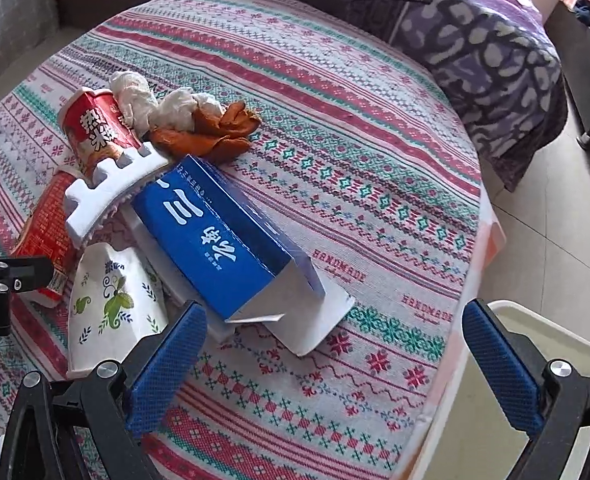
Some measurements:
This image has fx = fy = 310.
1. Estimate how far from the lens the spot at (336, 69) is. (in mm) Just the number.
311
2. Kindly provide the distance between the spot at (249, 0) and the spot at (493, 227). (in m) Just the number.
0.473
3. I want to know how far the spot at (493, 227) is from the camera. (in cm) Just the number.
25.4
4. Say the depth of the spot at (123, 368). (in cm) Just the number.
7.2
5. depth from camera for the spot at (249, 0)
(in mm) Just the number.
389
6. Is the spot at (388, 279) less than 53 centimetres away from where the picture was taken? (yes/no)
Yes
